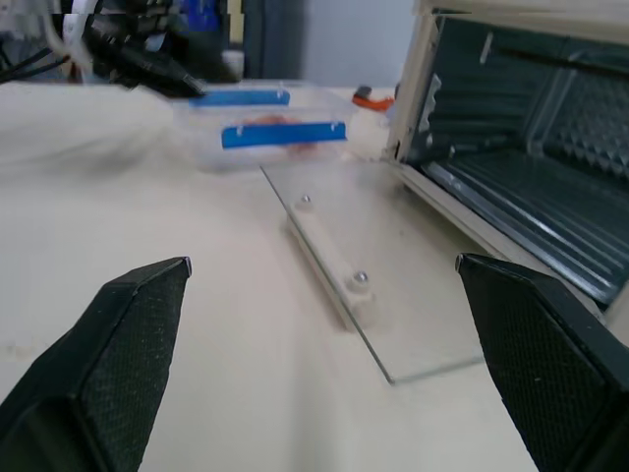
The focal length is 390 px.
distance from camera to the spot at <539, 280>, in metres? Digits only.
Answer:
0.074
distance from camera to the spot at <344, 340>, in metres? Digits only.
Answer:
0.231
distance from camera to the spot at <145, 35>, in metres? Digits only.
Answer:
0.316
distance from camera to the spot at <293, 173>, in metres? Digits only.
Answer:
0.436
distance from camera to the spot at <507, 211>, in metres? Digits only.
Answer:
0.338
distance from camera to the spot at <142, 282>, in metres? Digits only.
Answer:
0.076
